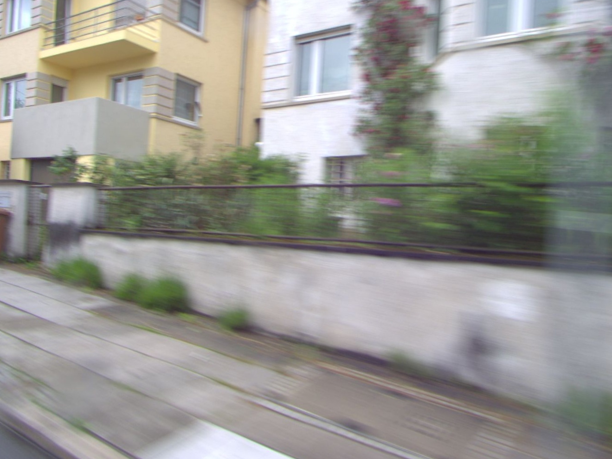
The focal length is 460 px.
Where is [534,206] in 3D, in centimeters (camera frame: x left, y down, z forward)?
(-203, -20, 389)

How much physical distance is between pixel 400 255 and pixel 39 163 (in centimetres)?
1511

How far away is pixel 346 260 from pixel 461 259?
1.19 metres

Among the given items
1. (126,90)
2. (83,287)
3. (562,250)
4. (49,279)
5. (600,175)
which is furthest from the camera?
(126,90)

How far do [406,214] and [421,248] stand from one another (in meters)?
0.39

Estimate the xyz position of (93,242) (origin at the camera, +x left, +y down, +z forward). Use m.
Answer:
(3.18, 0.18, 7.24)

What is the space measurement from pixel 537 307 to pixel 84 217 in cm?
663

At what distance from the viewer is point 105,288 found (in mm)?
6915

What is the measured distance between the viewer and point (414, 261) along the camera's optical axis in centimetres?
420

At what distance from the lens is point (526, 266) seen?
3.63 meters

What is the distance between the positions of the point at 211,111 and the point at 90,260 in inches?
418

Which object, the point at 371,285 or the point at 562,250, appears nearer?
the point at 562,250

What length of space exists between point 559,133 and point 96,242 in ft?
20.9

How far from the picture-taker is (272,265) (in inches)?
204

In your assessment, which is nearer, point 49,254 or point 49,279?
point 49,279

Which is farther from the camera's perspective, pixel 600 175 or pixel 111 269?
pixel 111 269

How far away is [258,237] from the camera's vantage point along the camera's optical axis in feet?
18.2

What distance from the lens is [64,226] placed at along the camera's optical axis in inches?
302

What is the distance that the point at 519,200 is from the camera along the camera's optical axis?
13.2 feet

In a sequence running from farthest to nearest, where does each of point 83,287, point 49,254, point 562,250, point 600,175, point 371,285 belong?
point 49,254 > point 83,287 > point 371,285 > point 562,250 > point 600,175

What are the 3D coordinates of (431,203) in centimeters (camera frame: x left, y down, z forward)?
(-138, -27, 492)

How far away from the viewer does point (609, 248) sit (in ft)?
11.8

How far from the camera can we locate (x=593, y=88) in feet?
5.64
